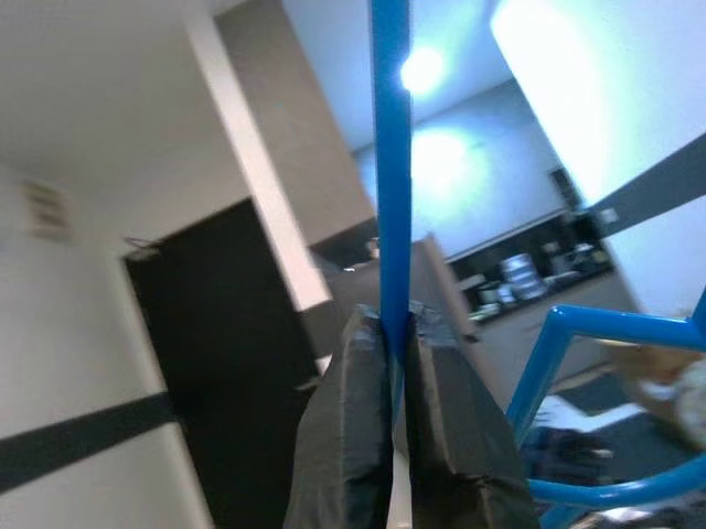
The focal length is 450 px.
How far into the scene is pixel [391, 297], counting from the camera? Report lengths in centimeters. Approx. 9.1cm
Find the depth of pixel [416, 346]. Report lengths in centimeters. Approx. 8.4cm
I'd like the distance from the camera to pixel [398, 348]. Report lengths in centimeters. Approx. 8.9cm
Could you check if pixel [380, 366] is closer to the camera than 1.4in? No
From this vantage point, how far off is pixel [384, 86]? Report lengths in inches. Approx. 3.0in
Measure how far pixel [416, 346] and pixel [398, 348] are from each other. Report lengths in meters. Approx. 0.006m
